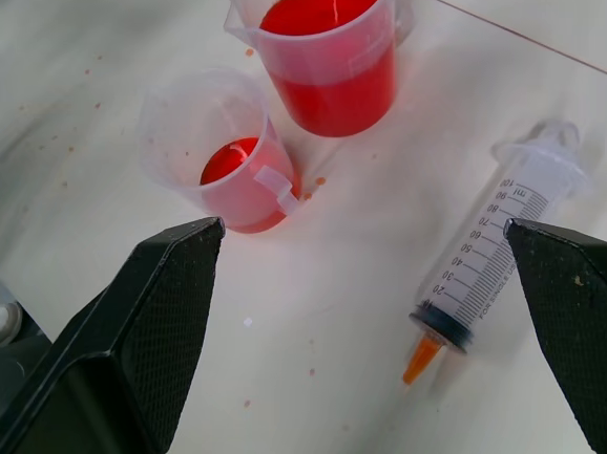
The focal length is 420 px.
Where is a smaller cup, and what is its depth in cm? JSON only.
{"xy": [213, 108], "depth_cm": 25.9}
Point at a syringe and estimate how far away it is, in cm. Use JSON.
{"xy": [542, 171], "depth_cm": 24.7}
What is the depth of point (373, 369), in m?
0.241
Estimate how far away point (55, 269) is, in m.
0.311
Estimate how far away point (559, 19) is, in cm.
31.5
